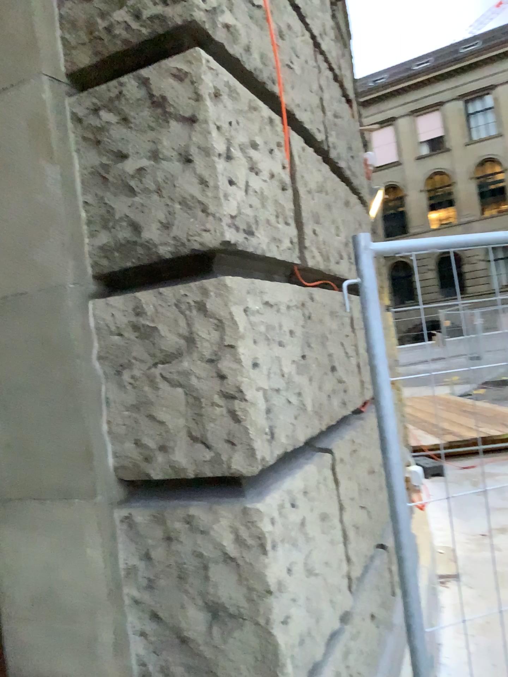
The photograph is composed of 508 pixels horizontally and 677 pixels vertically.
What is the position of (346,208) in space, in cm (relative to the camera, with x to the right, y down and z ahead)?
(43, -56, 256)

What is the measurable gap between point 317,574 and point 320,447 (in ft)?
1.18

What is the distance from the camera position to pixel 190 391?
50.0 inches

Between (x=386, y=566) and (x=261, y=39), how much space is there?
6.35 feet

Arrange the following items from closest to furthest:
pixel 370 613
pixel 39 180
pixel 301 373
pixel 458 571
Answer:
pixel 39 180 < pixel 301 373 < pixel 370 613 < pixel 458 571

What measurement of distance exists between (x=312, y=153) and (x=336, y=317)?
1.98ft

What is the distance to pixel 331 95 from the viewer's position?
2.54m

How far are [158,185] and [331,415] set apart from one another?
0.94 m

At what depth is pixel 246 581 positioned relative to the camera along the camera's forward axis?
4.03 feet

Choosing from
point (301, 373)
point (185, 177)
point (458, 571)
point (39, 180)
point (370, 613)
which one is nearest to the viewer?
point (185, 177)

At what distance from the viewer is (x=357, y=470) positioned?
201 centimetres

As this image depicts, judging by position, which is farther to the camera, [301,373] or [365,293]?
[301,373]

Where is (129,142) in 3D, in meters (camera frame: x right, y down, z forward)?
(-0.29, -0.44, 1.32)

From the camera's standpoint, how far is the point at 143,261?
4.39 ft

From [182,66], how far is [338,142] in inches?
54.6

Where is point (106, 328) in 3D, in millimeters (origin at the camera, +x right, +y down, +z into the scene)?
(-354, -8, 1354)

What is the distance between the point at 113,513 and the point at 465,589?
9.96 feet

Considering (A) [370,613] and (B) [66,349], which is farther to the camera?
(A) [370,613]

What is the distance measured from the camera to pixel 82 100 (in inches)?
55.0

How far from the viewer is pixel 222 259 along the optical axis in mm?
1393

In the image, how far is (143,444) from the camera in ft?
4.34

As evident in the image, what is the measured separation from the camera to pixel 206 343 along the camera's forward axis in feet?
4.08

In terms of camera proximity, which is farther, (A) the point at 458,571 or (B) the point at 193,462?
(A) the point at 458,571
